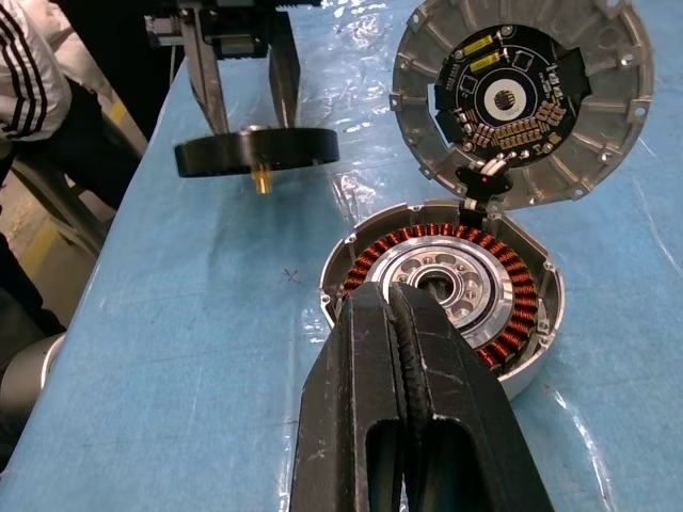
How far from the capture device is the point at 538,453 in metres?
0.150

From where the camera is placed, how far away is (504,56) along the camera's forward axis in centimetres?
14.8

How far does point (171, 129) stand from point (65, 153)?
75.2 cm

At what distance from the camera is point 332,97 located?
0.328 metres

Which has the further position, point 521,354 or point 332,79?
point 332,79

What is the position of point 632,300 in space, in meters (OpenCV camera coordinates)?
(0.130, 0.019, 0.181)

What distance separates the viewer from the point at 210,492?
0.523 ft

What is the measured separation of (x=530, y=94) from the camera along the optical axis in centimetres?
15.0

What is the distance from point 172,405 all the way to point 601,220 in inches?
8.85

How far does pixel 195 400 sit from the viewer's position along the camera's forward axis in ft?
0.604

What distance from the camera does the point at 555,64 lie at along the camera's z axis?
141 millimetres

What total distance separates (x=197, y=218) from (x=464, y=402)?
231 millimetres

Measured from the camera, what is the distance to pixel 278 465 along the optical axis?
0.531 ft

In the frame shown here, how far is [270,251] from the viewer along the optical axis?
233 millimetres

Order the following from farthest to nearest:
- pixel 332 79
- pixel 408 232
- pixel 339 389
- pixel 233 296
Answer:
pixel 332 79
pixel 233 296
pixel 408 232
pixel 339 389

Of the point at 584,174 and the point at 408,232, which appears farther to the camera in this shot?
the point at 408,232

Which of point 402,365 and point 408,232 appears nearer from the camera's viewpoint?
point 402,365

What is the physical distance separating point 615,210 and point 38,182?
1.313 m

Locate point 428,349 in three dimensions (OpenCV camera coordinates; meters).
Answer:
(0.015, 0.015, 0.070)

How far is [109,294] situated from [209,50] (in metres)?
0.144

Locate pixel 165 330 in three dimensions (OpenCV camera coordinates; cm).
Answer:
(-8.5, 3.7, 21.1)

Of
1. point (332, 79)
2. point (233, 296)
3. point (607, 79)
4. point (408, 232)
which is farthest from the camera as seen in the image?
point (332, 79)

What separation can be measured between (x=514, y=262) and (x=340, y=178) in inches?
4.97
